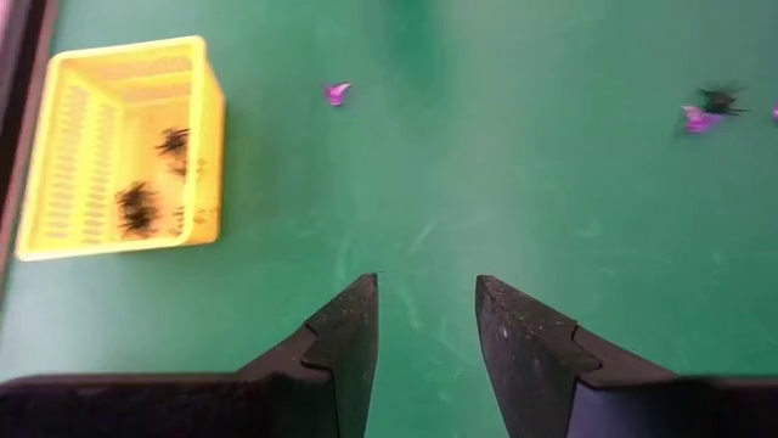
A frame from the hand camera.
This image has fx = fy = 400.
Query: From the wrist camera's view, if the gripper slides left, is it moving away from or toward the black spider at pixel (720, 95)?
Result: away from
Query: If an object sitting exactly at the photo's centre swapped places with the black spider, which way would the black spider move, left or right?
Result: left
